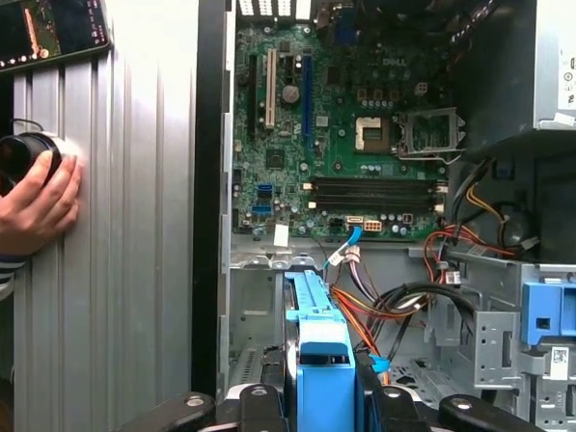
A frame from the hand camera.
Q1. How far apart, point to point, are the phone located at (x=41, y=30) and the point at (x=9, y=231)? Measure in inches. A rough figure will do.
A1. 9 in

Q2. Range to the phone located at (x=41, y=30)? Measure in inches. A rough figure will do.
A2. 18 in

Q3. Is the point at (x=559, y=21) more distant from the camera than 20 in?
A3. no

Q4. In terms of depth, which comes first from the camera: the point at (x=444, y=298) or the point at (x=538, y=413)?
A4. the point at (x=538, y=413)

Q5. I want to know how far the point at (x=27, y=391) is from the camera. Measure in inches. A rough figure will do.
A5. 18 in

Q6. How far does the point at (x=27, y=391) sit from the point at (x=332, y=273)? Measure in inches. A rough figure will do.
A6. 15 in

